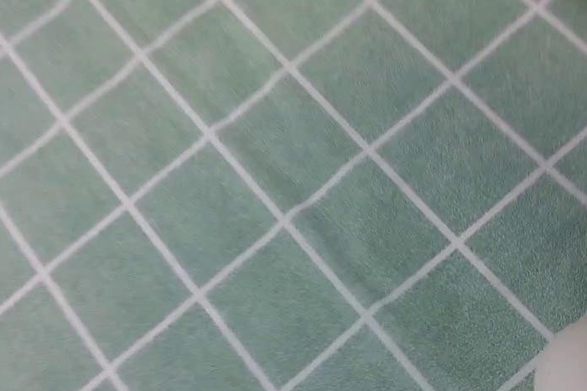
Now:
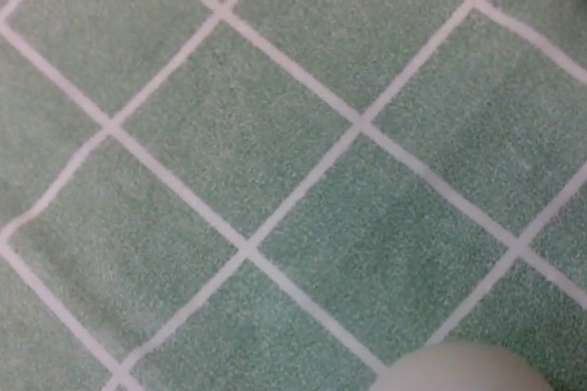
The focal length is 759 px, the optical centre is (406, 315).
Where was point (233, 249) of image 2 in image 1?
[447, 242]
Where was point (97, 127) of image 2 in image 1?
[359, 149]
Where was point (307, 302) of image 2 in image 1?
[498, 283]
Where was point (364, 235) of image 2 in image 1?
[543, 242]
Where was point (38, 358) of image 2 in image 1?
[306, 300]
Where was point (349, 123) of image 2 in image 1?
[537, 165]
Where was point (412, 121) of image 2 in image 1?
[582, 168]
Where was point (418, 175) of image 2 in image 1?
[584, 205]
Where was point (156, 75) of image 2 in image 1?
[402, 117]
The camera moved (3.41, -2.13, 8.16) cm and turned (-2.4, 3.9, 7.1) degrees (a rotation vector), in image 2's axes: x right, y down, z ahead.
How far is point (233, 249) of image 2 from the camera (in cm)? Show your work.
Match in image 1: (447, 242)
Lens distortion: small
Corrected for the turn = (447, 242) rotated by (2.4, -3.9, -7.1) degrees = (384, 209)
Parallax in x = 384 - 233 = 151 px
Pixels from centre = 384 - 406 = -22 px
Depth = (focal length · move right - pixels from centre · move ahead) / parallax = (759 · 3.41 - (-22) · 8.16) / 151 = (2588.19 - (-179.52)) / 151 = 2767.71 / 151 = 18.3 cm
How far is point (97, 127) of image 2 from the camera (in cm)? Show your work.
Match in image 1: (359, 149)
Lens distortion: small
Corrected for the turn = (359, 149) rotated by (2.4, -3.9, -7.1) degrees = (284, 125)
Parallax in x = 284 - 97 = 187 px
Pixels from centre = 284 - 406 = -122 px
Depth = (focal length · move right - pixels from centre · move ahead) / parallax = (759 · 3.41 - (-122) · 8.16) / 187 = (2588.19 - (-995.52)) / 187 = 3583.71 / 187 = 19.2 cm
